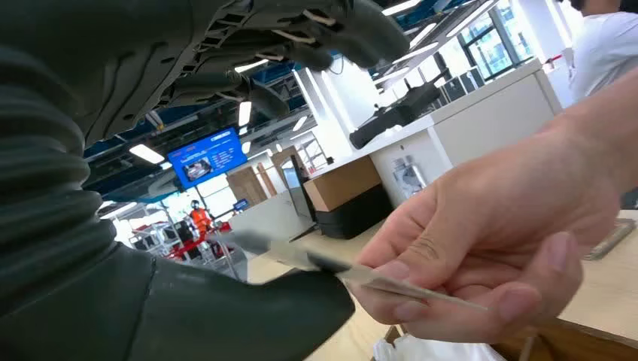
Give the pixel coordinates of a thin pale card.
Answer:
(301, 256)

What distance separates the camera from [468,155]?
0.483 m

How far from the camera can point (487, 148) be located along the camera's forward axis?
492 mm
